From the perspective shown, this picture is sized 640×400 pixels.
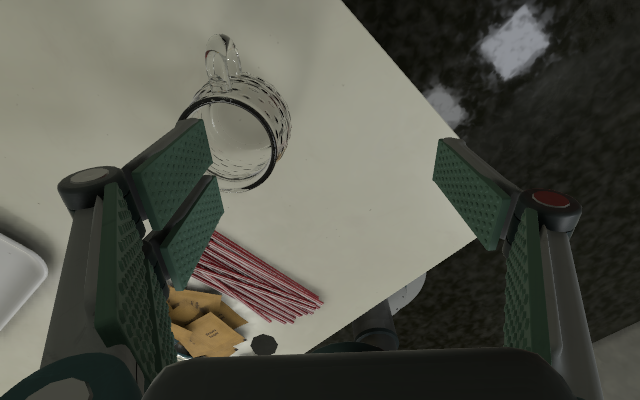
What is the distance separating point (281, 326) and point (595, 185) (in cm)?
143.8

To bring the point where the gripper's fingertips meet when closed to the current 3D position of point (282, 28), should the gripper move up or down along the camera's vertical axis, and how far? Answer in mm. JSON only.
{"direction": "up", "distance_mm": 121}

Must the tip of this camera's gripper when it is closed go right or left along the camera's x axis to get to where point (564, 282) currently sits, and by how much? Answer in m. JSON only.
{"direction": "right", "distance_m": 0.067}

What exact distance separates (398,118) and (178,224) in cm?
21.5

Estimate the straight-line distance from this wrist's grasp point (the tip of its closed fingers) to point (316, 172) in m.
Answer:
0.140

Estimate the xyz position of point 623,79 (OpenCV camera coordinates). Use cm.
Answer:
(101.4, -40.3, 105.6)

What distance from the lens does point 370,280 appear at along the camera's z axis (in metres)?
0.390

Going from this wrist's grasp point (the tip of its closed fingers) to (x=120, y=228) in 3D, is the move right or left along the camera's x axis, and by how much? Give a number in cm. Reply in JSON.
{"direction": "left", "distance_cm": 5.7}

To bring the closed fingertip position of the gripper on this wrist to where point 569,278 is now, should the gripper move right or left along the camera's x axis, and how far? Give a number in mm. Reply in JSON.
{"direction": "right", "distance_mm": 70}

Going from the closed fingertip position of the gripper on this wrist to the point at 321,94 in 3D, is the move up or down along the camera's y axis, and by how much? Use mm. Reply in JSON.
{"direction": "up", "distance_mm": 78}

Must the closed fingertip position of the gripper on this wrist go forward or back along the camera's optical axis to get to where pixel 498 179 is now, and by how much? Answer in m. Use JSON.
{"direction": "back", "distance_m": 0.043}

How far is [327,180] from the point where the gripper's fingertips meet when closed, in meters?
0.144

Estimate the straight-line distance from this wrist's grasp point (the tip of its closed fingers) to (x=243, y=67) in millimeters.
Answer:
147

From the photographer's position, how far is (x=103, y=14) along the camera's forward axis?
0.244 meters

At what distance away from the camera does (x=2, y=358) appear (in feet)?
1.520

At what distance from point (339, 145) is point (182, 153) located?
0.581ft

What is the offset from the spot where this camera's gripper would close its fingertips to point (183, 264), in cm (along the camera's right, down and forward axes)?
(-6.5, 4.4, -3.1)

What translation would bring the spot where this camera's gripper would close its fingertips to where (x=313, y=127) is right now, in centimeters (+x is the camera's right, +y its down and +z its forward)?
(-0.9, -5.2, 11.6)

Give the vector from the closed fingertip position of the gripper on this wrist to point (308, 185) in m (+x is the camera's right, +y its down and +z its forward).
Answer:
(-0.015, 0.000, 0.147)

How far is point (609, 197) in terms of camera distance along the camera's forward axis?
4.234 ft
